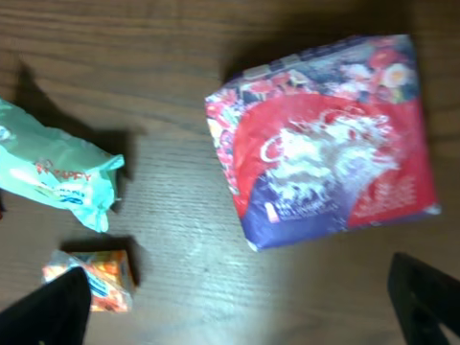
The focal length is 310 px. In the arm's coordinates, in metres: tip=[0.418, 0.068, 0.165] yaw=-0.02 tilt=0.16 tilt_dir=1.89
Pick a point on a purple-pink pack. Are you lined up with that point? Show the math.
Purple-pink pack: pixel (314, 118)
Going straight down, the gripper lands at: (240, 175)
Gap right in the picture ≈ 0.045 m
Gap up in the picture ≈ 0.038 m
Picture right, in the arm's axes = (cos(yaw), sin(yaw)) = (cos(-0.02), sin(-0.02)) = (1.000, -0.020)
Picture up, in the arm's axes = (-sin(yaw), cos(yaw)) = (0.020, 1.000)
Move = gap right × picture right + gap up × picture up = 0.045 × (1.000, -0.020) + 0.038 × (0.020, 1.000) = (0.046, 0.037) m
New position = tip + move = (0.418, 0.068) + (0.046, 0.037) = (0.464, 0.105) m
Length of the move = √(0.046² + 0.037²) = 0.059 m
Lined up (within 0.02 m)? 0.059 ≥ 0.02, so no
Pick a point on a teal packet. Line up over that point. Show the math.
Teal packet: pixel (37, 162)
Going straight down, the gripper lands at: (240, 175)
Gap right in the picture ≈ -0.151 m
Gap up in the picture ≈ 0.002 m
Picture right, in the arm's axes = (cos(yaw), sin(yaw)) = (cos(-0.02), sin(-0.02)) = (1.000, -0.020)
Picture up, in the arm's axes = (-sin(yaw), cos(yaw)) = (0.020, 1.000)
Move = gap right × picture right + gap up × picture up = -0.151 × (1.000, -0.020) + 0.002 × (0.020, 1.000) = (-0.151, 0.005) m
New position = tip + move = (0.418, 0.068) + (-0.151, 0.005) = (0.267, 0.073) m
Length of the move = √((-0.151)² + 0.005²) = 0.151 m
Lined up before moving (within 0.02 m)? 0.151 ≥ 0.02, so no
